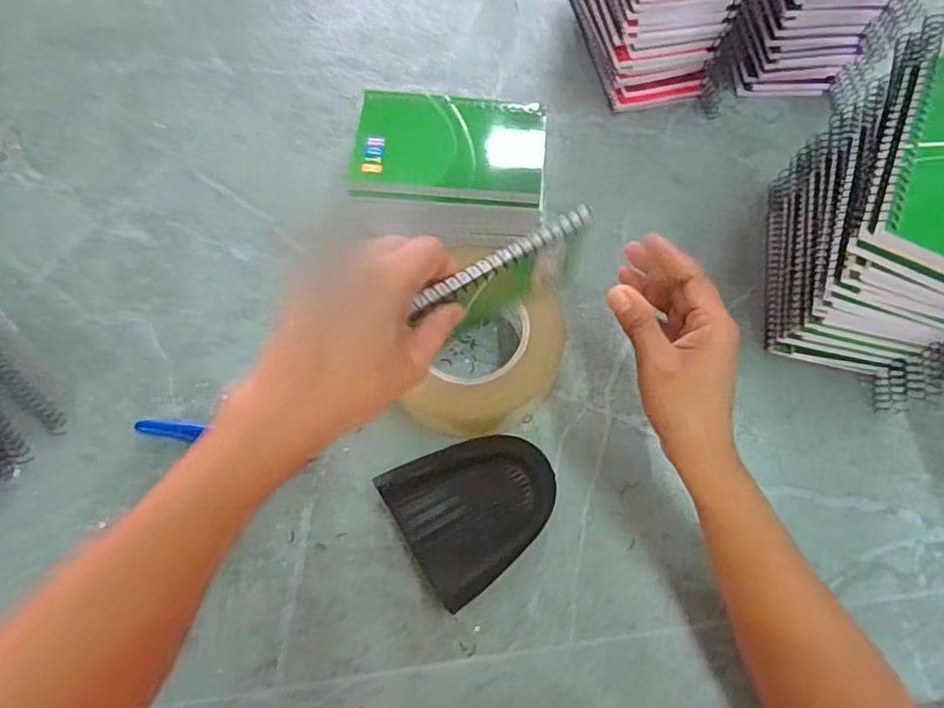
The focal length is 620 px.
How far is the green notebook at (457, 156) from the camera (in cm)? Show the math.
Edges: (354, 140), (545, 156)
Real span: about 13.5 cm
Apparent span = sqrt((545 - 354)^2 + (156 - 140)^2) = 192 px
Distance = focal length * real span / apparent span = 620 * 13.5 / 192 = 43.6 cm
